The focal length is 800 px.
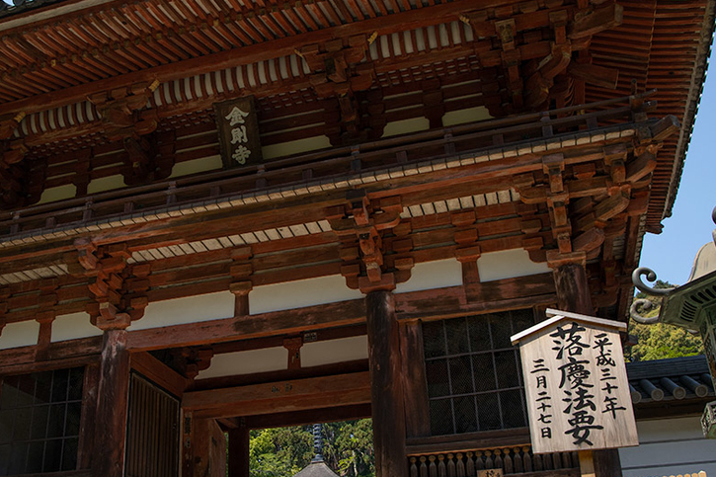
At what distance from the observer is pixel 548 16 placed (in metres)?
8.74

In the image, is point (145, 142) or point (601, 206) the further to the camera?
point (145, 142)

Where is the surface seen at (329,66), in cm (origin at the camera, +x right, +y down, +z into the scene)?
(-34, -198, 926)

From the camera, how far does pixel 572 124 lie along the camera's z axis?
9579 mm

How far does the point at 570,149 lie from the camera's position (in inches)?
320

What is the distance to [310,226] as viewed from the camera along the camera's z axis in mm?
9034

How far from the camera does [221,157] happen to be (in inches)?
403

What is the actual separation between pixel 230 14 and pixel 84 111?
8.76 ft

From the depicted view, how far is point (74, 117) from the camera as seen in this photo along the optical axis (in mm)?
10318

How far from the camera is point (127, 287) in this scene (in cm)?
971

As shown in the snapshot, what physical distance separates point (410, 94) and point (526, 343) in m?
4.69

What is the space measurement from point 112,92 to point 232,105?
149cm

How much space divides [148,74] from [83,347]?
11.2ft

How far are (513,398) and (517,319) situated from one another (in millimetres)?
880

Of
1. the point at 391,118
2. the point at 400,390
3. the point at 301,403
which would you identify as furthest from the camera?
the point at 301,403

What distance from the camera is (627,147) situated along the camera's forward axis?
8.00 m

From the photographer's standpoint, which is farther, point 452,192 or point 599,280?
point 599,280

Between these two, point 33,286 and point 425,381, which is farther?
point 33,286

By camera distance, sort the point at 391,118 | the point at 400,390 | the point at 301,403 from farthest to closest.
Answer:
the point at 301,403
the point at 391,118
the point at 400,390

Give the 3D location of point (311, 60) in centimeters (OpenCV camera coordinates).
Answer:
(-54, -206, 926)

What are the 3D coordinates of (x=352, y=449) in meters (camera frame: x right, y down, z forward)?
(-0.39, 13.23, 49.91)

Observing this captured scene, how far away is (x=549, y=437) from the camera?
5.77 m

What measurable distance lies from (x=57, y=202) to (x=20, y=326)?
1778 millimetres
